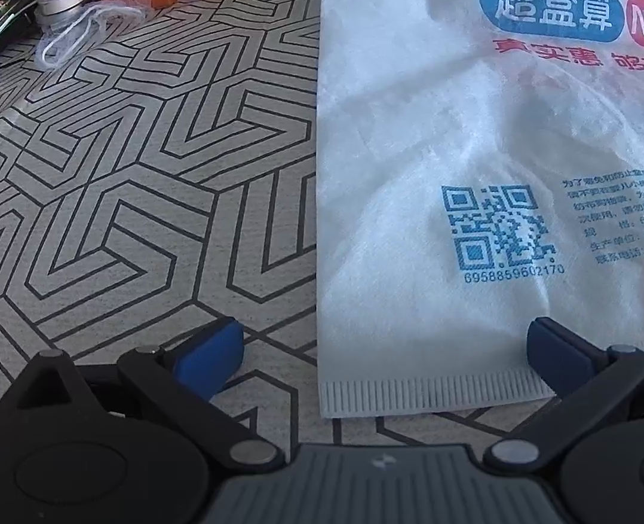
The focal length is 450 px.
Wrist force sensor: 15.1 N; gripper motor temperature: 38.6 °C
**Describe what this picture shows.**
A gripper with blue-tipped fingers is over a grey surface with a black geometric line pattern, where a white bag printed with Chinese text and a QR code lies.

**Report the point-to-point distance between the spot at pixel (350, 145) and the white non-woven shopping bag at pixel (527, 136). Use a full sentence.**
The real-world distance between the spot at pixel (350, 145) and the white non-woven shopping bag at pixel (527, 136) is approximately 92 mm.

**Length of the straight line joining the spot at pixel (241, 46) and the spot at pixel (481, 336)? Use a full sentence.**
The spot at pixel (241, 46) and the spot at pixel (481, 336) are 269 mm apart.

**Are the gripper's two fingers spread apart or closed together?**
The gripper's fingers are spread apart.

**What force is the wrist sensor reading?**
15.1 N

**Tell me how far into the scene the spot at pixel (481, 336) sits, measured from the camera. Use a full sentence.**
The spot at pixel (481, 336) sits 145 mm from the camera.

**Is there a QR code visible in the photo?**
Yes, there is.

